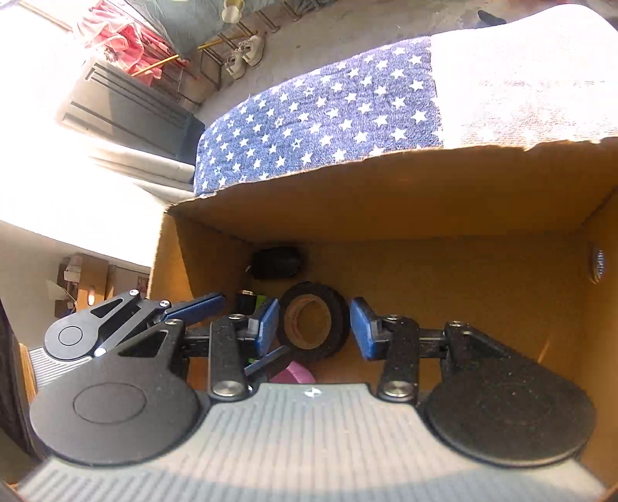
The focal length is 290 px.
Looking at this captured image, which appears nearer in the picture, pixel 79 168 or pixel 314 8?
pixel 79 168

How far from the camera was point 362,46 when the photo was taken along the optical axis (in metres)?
1.03

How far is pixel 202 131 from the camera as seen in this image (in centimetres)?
142.9

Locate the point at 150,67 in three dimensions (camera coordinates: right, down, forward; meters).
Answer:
(-1.076, -1.131, 1.449)

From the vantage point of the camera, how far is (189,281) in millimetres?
240

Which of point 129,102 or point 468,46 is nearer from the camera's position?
point 468,46

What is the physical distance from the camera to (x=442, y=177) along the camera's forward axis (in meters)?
0.13

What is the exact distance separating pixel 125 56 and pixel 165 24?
1.210ft

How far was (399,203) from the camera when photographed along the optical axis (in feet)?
0.54

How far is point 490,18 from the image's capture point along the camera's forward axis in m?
0.69

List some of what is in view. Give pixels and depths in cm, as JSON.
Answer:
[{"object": "black tape roll", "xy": [312, 326], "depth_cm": 24.4}, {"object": "cardboard box", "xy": [386, 185], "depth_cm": 14.6}]

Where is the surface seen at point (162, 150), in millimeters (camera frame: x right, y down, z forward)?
(-707, -415, 1186)

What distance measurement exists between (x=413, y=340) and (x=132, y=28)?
215.8 cm

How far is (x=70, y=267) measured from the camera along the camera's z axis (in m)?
0.92

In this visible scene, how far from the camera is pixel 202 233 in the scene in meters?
0.25

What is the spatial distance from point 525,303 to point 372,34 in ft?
4.21

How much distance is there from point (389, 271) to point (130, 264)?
3.590 ft

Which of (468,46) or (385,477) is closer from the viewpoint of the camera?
(385,477)
